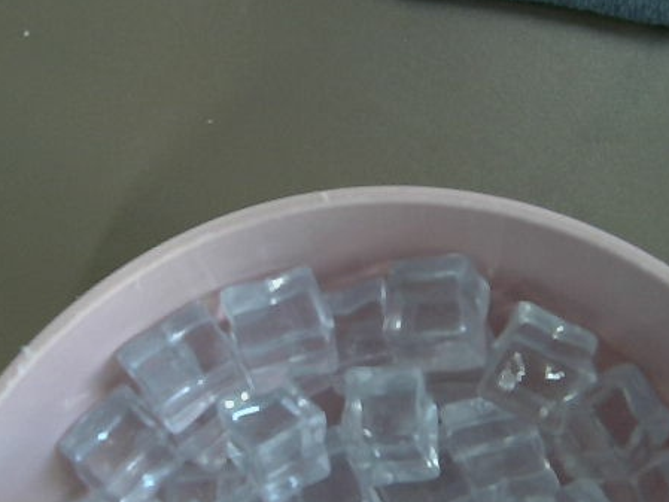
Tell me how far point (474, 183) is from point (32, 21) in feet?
0.561

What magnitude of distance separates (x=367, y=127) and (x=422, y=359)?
0.101m

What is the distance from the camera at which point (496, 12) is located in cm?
25.3

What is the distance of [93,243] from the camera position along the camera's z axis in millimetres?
239

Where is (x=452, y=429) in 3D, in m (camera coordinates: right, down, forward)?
(0.030, 0.046, 0.177)

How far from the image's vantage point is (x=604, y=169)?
0.807ft

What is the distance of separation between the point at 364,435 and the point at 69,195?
138 mm

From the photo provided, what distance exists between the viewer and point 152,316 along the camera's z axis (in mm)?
168

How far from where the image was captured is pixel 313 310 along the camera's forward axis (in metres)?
0.175

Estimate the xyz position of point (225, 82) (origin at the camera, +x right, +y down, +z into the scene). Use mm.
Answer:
(-39, -61, 248)

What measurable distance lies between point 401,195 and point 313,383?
60 millimetres

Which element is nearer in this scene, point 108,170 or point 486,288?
point 486,288

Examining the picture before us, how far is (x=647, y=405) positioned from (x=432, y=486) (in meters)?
0.057

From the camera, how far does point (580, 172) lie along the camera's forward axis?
246 mm

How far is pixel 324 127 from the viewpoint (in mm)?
246

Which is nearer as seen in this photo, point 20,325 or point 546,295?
point 546,295

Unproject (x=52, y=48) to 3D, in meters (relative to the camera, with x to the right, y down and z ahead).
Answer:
(-0.103, -0.074, 0.248)

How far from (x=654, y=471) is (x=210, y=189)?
0.160m

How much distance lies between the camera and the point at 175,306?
169mm

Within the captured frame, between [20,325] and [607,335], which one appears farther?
[20,325]

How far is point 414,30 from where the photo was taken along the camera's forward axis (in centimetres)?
25.2
